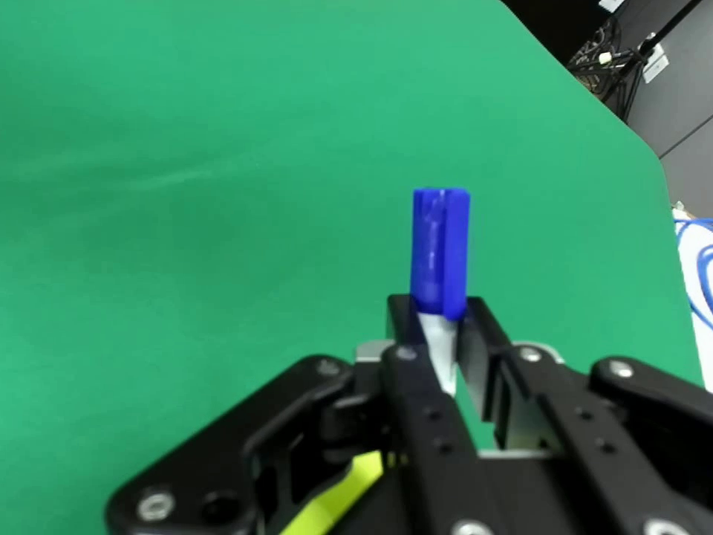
Give me the direct distance from the cap at (x=440, y=253) to the point at (x=38, y=260).
My estimate is 23.2 cm.
